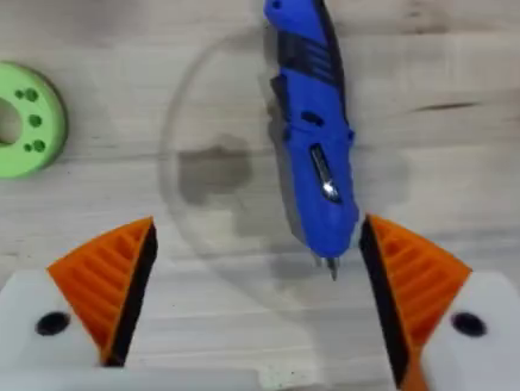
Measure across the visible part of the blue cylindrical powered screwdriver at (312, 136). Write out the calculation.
True size: about 5.3 cm
Opposite edges: (283, 142), (352, 130)
Size in pixels = sqrt((352 - 283)^2 + (142 - 130)^2) = 70 px
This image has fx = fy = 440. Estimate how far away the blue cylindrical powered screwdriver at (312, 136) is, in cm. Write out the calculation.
Depth = focal length * true size / size in pixels = 440 * 5.3 / 70 = 33.3 cm
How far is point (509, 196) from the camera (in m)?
0.384
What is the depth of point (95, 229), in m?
0.375
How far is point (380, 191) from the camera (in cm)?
37.8
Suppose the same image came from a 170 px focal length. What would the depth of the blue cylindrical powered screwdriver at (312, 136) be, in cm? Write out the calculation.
Depth = focal length * true size / size in pixels = 170 * 5.3 / 70 = 12.9 cm
